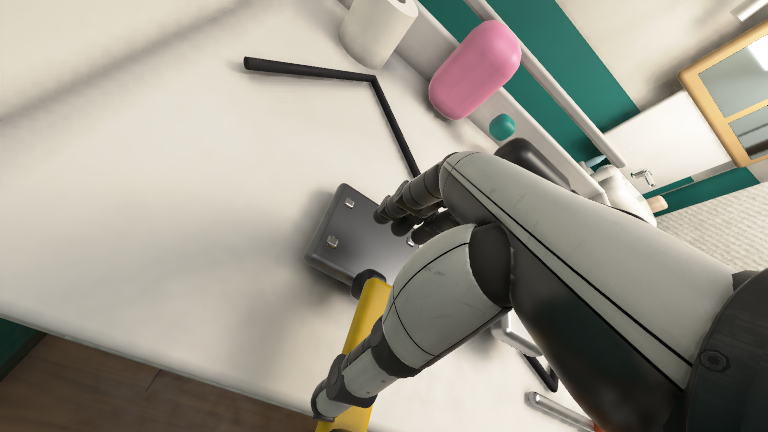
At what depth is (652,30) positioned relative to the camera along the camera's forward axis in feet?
4.624

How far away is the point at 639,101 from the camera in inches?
65.43

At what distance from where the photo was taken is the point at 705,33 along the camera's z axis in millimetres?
1372

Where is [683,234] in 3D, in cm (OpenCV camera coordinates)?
(185.3, 11.4, 169.2)

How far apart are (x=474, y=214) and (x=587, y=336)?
0.060 metres

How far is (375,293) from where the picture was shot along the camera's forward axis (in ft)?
0.795

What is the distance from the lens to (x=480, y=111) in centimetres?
72.1

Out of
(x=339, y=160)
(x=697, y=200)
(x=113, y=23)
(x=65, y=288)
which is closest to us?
(x=65, y=288)

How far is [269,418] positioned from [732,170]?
300.2cm

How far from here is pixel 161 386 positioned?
2.701 feet

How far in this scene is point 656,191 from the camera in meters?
2.075

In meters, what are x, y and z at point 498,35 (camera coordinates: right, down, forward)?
(0.213, -0.335, 0.508)

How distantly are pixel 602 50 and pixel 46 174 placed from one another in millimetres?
2163

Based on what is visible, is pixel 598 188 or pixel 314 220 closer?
pixel 314 220

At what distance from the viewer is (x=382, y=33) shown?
50.3 centimetres

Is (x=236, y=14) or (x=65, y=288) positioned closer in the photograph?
(x=65, y=288)

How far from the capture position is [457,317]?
102 mm

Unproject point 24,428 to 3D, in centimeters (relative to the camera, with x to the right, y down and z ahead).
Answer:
(-87.3, 51.6, 66.4)

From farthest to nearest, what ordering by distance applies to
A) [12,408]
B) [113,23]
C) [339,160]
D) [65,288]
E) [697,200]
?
1. [697,200]
2. [12,408]
3. [339,160]
4. [113,23]
5. [65,288]

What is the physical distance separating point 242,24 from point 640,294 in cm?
54.0

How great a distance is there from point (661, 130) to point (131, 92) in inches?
94.49

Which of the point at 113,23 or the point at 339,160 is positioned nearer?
the point at 113,23

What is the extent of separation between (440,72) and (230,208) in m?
0.518
